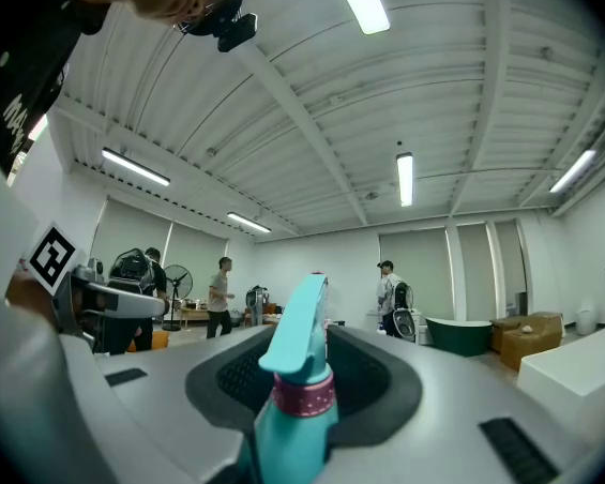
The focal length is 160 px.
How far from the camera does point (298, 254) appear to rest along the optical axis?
4610mm

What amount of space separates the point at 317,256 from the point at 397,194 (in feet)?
8.101

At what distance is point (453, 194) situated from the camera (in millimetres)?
2280

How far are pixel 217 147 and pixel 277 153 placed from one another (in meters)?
0.825

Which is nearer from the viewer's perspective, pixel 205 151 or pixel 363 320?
pixel 205 151

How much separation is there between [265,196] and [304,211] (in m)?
0.965

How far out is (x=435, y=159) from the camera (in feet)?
5.568

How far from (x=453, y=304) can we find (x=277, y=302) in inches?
171.85

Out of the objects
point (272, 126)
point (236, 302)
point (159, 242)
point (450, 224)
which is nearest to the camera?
point (272, 126)

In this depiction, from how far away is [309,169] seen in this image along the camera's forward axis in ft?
7.566

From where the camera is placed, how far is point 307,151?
1966 mm

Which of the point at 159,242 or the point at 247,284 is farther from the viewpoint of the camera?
the point at 247,284

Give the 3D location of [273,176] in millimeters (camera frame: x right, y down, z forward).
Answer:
(-467, -1062, 2491)

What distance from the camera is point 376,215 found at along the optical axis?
3.495m

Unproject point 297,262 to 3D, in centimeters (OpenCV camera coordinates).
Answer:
(-15.4, 59.5, 455.3)

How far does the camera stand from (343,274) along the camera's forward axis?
3.771 metres

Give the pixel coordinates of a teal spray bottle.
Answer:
(291, 411)

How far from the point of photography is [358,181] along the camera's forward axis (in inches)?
96.56
